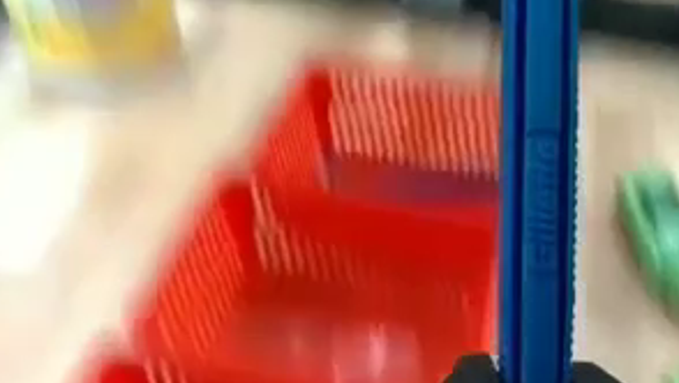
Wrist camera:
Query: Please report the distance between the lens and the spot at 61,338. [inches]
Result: 15.5 in
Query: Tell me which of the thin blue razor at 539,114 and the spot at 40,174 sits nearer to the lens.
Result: The thin blue razor at 539,114
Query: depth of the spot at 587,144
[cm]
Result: 51.3 cm
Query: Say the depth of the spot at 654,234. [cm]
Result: 41.2 cm
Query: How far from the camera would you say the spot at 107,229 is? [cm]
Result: 45.3 cm
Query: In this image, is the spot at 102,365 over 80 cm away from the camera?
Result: No
